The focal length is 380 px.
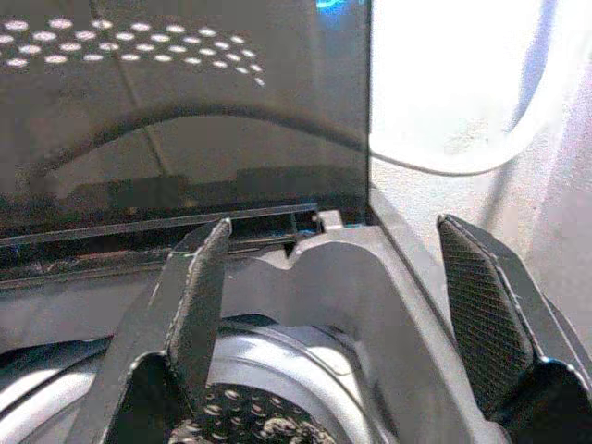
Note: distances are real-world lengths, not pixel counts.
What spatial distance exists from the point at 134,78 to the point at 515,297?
0.870 ft

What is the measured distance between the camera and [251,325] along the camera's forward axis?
40.5cm

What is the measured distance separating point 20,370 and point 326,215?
0.329 m

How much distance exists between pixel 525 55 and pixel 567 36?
0.058 m

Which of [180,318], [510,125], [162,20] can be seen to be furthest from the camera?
[510,125]

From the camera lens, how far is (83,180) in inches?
11.44

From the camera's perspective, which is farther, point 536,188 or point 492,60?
point 536,188

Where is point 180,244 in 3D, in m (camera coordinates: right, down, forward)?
(-0.029, 0.006, 0.094)

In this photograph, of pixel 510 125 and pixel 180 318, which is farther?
pixel 510 125

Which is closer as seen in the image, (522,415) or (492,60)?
(522,415)

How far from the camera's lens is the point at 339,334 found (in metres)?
0.389

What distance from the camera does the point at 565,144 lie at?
21.95 inches

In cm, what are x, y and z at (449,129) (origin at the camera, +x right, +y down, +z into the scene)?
(21.1, -12.6, 51.2)

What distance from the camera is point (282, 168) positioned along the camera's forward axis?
30.7 centimetres

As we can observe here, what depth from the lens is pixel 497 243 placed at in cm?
8.8

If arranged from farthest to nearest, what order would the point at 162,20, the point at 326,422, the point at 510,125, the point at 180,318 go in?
the point at 510,125 → the point at 326,422 → the point at 162,20 → the point at 180,318

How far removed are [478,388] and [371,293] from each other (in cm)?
21.4

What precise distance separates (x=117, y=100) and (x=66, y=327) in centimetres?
21.2

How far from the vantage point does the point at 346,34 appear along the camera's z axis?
261mm

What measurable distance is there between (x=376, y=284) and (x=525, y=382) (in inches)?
8.66

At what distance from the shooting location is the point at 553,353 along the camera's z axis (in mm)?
64

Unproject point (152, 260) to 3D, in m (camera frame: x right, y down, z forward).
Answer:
(-0.115, 0.031, 0.301)

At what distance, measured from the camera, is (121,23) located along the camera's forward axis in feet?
0.784
